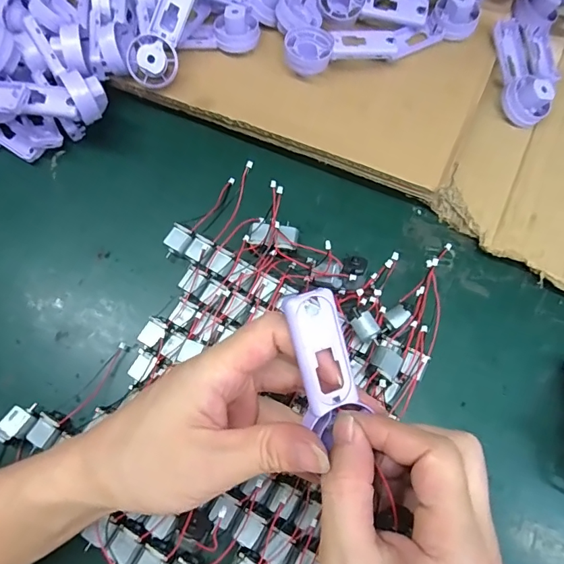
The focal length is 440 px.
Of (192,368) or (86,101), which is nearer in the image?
(192,368)

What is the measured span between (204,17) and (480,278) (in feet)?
1.074

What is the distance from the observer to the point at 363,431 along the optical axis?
200mm

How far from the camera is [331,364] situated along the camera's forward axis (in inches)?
8.23

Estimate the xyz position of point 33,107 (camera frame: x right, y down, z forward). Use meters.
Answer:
(-0.196, -0.137, 0.350)

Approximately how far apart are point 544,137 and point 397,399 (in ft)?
0.854

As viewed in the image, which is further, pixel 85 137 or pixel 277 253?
pixel 85 137

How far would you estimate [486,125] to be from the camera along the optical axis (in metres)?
0.379

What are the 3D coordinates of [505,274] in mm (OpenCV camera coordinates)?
(174, -6, 347)

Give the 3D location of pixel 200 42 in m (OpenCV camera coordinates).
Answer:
(-0.072, -0.210, 0.390)

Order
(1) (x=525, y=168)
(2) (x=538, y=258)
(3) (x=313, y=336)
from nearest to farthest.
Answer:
(3) (x=313, y=336)
(2) (x=538, y=258)
(1) (x=525, y=168)

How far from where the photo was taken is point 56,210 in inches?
14.69

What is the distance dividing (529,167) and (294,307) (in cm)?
28.1

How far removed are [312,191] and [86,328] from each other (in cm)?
20.9

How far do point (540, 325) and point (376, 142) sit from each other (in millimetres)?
188

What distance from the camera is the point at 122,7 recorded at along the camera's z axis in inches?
14.95

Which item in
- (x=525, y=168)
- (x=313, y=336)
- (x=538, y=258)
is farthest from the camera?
(x=525, y=168)

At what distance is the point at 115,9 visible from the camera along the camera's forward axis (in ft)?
1.233

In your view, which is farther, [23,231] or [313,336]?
[23,231]

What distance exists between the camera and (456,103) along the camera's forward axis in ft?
1.205

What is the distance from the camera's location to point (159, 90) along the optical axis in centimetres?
37.7

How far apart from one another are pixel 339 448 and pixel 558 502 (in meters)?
0.198

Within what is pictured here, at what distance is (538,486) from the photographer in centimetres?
29.9
